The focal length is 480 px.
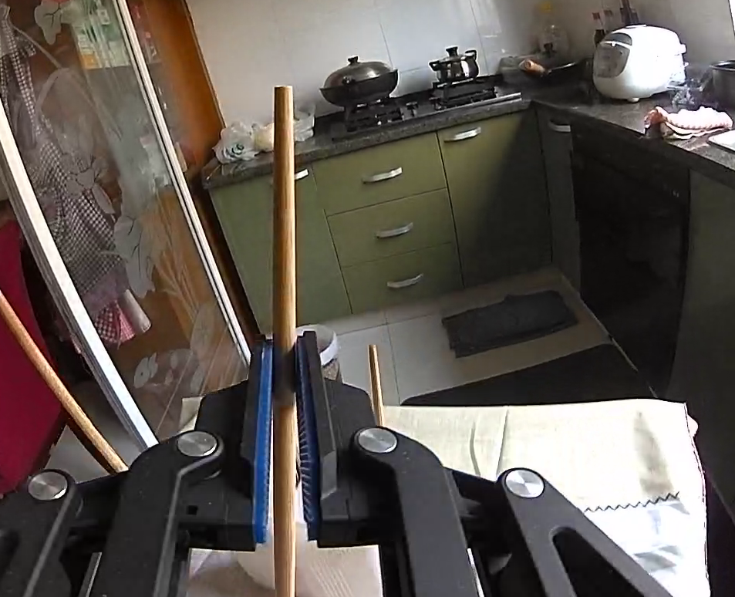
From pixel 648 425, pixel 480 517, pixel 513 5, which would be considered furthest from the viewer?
pixel 513 5

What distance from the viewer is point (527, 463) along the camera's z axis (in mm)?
433

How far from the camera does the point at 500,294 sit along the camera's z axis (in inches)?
77.83

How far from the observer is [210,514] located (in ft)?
0.22

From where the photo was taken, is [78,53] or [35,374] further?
[35,374]

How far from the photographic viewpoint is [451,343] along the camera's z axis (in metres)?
1.81

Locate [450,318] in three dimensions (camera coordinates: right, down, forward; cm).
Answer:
(34.3, 8.7, 193.7)

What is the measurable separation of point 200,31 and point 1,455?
1921 millimetres

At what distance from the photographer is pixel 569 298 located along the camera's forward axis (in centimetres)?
180.3

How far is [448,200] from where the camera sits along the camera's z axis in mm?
1748

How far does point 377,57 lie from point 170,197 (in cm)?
117.2

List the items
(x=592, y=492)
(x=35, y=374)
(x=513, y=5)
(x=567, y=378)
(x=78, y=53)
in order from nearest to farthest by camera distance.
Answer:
1. (x=592, y=492)
2. (x=78, y=53)
3. (x=35, y=374)
4. (x=567, y=378)
5. (x=513, y=5)

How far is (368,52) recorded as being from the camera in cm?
194.6

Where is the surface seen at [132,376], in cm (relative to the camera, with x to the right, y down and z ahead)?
(-53.1, 19.4, 99.2)

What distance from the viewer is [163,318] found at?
120.7cm

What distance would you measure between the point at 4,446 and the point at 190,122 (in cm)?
140.0

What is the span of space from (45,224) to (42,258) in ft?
0.22

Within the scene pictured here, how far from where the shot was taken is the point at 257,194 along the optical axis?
5.511ft

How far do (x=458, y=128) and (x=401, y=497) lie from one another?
66.93 inches

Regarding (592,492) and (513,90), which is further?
(513,90)

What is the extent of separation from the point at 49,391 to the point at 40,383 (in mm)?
54

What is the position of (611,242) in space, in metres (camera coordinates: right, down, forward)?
(0.748, -0.142, 1.303)

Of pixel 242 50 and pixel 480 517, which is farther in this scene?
pixel 242 50
